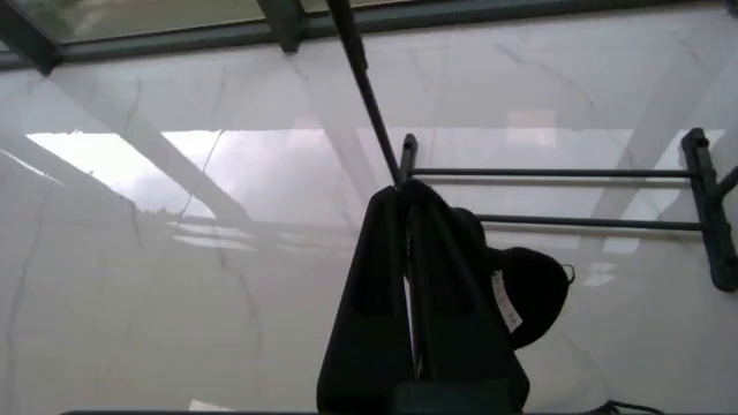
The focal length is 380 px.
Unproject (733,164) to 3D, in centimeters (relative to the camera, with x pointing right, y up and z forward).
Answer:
(91.3, 11.3, 92.5)

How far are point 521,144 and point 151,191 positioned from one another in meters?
1.266

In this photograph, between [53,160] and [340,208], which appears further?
[53,160]

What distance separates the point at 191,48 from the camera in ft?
5.690

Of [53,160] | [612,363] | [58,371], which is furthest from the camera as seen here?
[53,160]

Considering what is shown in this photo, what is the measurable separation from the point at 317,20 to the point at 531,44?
2.699ft

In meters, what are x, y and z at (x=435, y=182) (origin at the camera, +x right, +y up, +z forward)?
(0.208, 0.078, 1.095)

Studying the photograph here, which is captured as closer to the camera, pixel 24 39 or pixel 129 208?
pixel 129 208

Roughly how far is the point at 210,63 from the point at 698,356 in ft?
6.138

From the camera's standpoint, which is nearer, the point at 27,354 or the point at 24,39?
the point at 27,354

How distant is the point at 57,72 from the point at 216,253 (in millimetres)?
1649

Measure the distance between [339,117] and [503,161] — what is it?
0.571 metres

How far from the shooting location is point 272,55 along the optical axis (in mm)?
1581

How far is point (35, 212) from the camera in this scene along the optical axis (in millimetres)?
1477

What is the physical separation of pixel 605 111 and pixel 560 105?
4.70 inches

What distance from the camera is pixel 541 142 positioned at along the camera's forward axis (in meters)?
1.081

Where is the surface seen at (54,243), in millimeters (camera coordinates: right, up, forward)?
(-1101, -121, 1354)

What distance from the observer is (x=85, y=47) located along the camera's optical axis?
1937mm

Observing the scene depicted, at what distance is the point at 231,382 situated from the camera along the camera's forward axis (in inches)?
37.10

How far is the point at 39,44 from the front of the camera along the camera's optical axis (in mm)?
1953

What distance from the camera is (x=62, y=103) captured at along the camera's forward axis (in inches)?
71.70

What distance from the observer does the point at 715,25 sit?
112.1 cm

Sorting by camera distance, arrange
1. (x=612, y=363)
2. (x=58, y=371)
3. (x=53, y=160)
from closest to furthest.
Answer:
(x=612, y=363), (x=58, y=371), (x=53, y=160)
